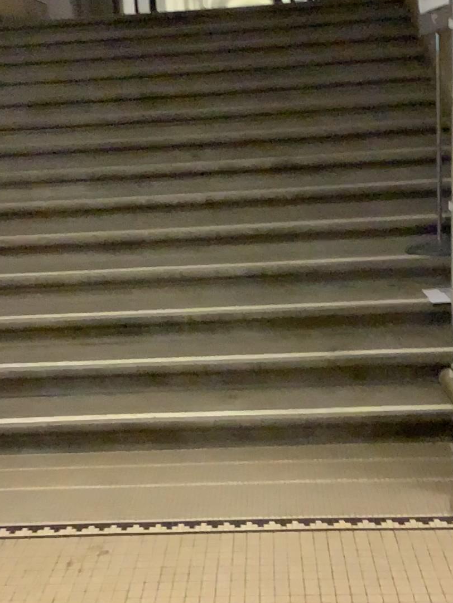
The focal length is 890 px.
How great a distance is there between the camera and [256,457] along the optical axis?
370cm

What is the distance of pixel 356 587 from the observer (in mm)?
2673

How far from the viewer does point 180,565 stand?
2849 millimetres

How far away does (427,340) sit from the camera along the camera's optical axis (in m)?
4.21

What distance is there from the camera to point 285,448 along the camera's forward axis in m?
3.78

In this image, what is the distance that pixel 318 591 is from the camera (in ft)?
8.73

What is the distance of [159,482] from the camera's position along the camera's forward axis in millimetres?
3488

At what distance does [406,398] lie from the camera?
12.6 feet

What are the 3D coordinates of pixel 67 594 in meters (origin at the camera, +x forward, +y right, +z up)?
(2.71, -0.48, -0.89)

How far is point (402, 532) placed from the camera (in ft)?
9.81
